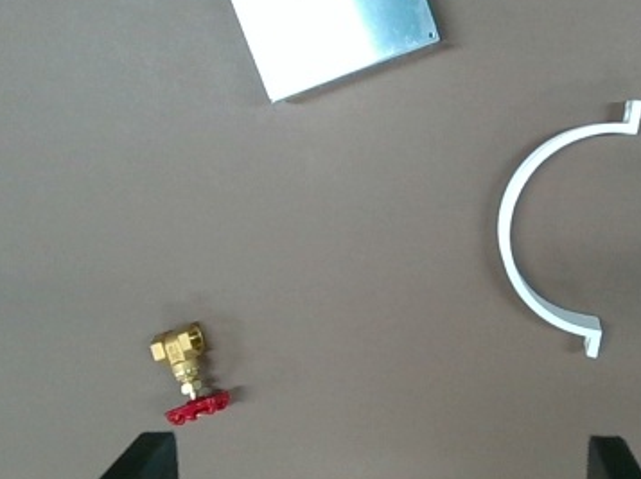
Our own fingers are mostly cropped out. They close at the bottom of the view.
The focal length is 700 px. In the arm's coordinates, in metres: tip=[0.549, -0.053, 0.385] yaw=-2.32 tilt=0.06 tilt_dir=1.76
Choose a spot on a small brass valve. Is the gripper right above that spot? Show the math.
Small brass valve: pixel (182, 365)
Spot straight below the gripper: (430, 222)
Error right in the picture ≈ -0.200 m
Error up in the picture ≈ -0.110 m
Picture right, in the arm's axes = (cos(yaw), sin(yaw)) = (cos(-2.32), sin(-2.32)) = (-0.681, -0.732)
Picture up, in the arm's axes = (-sin(yaw), cos(yaw)) = (0.732, -0.681)
Move = error right × picture right + error up × picture up = -0.200 × (-0.681, -0.732) + (-0.110) × (0.732, -0.681) = (0.056, 0.221) m
Goal = tip + move = (0.549, -0.053) + (0.056, 0.221) = (0.605, 0.168) m
Distance to move = √(0.056² + 0.221²) = 0.228 m
Lined up (within 0.02 m)? 0.228 ≥ 0.02, so no
